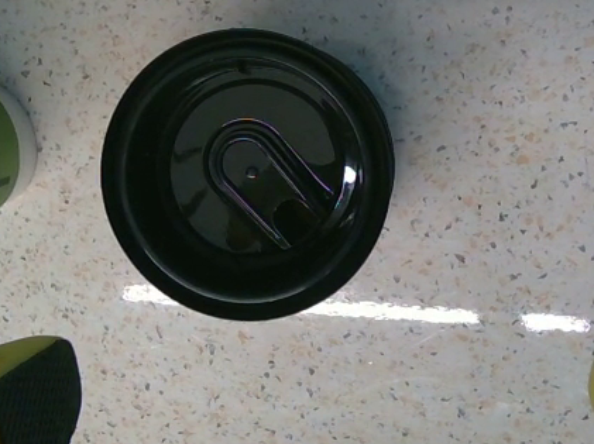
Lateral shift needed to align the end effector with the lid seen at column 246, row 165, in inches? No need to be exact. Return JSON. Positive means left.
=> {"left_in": 1}
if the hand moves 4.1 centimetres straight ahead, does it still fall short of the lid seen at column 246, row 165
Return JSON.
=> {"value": true}
